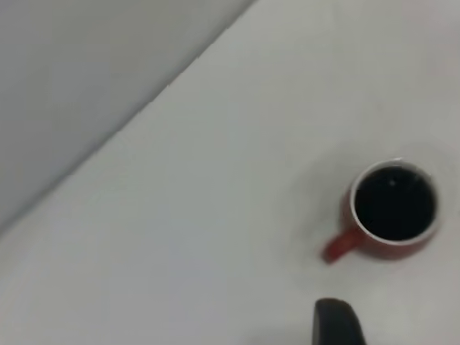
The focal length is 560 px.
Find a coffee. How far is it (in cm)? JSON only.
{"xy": [395, 203], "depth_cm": 53.7}
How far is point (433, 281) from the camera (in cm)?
57.0
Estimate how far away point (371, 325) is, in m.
0.571
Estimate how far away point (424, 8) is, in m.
0.635
